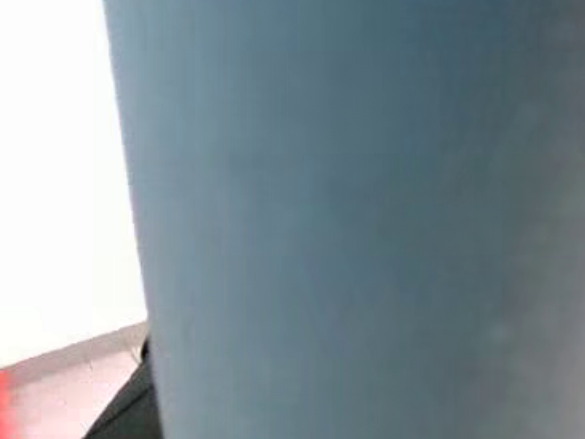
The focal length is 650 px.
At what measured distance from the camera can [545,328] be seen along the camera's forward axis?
45 mm

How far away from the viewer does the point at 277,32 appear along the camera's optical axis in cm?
4.0

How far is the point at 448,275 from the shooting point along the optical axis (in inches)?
1.70

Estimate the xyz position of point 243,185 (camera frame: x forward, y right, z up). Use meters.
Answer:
(0.045, -0.003, 0.002)

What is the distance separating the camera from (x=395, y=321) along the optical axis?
0.045 metres

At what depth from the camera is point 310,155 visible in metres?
0.042

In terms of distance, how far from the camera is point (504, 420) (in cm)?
4.8

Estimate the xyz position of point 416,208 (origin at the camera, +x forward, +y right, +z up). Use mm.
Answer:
(41, 8, 1)

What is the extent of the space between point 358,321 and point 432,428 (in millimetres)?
11

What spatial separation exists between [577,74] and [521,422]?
0.084 feet

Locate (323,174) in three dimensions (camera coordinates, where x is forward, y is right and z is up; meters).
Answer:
(0.042, 0.002, 0.003)

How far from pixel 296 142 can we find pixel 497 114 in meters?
0.013

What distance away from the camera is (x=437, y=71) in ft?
0.126

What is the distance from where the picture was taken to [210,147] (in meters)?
0.045

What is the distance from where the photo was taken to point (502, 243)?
0.138 feet
